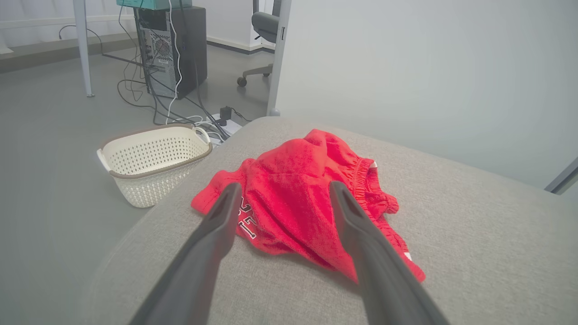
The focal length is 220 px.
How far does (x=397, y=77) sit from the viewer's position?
2.093 ft

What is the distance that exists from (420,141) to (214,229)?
790mm

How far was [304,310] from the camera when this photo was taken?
0.192 m

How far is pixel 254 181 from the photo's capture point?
250 millimetres

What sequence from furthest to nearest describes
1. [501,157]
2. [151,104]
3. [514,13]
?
[151,104] > [501,157] > [514,13]

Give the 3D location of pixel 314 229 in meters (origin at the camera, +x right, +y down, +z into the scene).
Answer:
(0.024, 0.066, 0.200)

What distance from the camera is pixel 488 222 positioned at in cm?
29.8

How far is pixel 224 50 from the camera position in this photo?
2.379 m

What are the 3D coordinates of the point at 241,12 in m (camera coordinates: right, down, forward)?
(-0.460, -1.433, 2.192)

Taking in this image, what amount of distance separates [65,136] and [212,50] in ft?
5.588

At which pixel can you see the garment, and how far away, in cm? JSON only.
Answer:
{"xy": [298, 203], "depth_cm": 21.4}

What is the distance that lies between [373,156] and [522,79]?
524 mm

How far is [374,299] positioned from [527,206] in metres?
0.474

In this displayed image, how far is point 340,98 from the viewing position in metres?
0.722

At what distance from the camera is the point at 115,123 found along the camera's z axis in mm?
1092

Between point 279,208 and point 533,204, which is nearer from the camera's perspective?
point 279,208

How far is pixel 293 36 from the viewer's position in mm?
666

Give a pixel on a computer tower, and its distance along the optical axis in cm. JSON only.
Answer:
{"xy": [174, 50], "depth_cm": 113.8}

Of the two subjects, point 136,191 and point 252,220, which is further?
point 136,191
